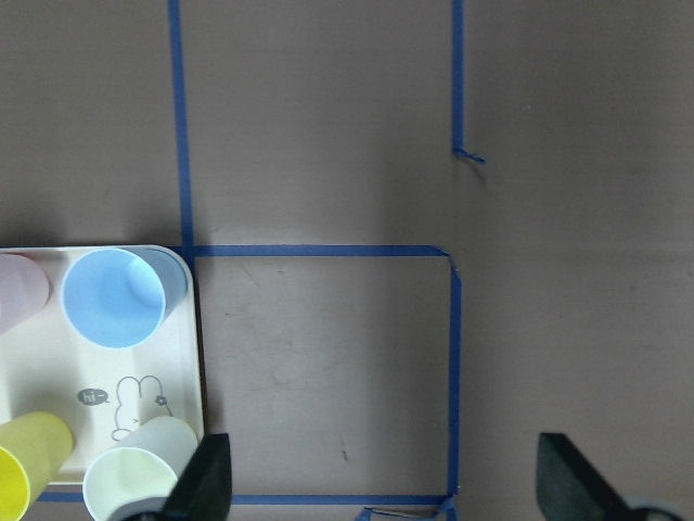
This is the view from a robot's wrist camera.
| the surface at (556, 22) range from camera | 426 millimetres. |
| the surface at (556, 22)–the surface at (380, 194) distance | 208 millimetres. |
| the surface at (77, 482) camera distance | 471 millimetres. |
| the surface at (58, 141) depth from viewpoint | 439 millimetres. |
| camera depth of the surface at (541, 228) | 448 millimetres. |
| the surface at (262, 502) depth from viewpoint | 483 millimetres. |
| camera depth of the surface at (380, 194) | 445 millimetres. |
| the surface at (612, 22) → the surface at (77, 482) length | 632 millimetres. |
